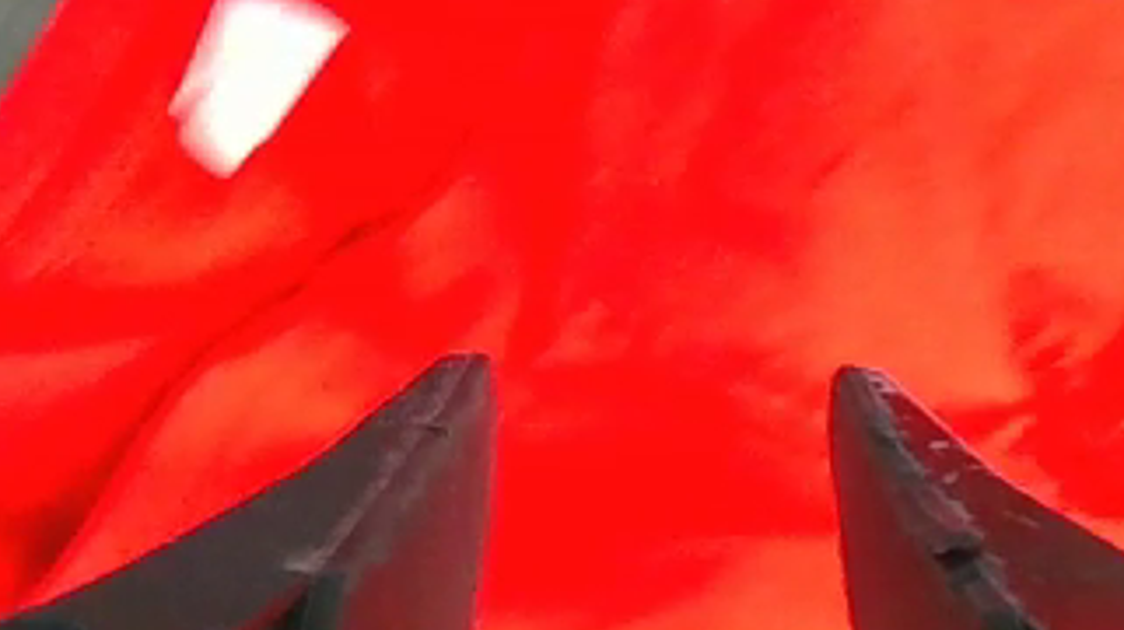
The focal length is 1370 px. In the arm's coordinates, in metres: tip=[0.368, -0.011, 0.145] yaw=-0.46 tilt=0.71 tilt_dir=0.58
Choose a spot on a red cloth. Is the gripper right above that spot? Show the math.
Red cloth: pixel (754, 75)
Going straight down, the gripper lands at: (407, 151)
Error right in the image ≈ 0.070 m
Error up in the image ≈ 0.012 m
Image right, in the arm's axes = (cos(yaw), sin(yaw)) = (cos(-0.46), sin(-0.46)) = (0.896, -0.444)
Image up, in the arm's axes = (-sin(yaw), cos(yaw)) = (0.444, 0.896)
Move = error right × image right + error up × image up = 0.070 × (0.896, -0.444) + 0.012 × (0.444, 0.896) = (0.068, -0.020) m
Target = tip + move = (0.368, -0.011) + (0.068, -0.020) = (0.436, -0.031) m
Distance to move = √(0.068² + (-0.020)²) = 0.071 m
Lined up (within 0.02 m)? 0.071 ≥ 0.02, so no
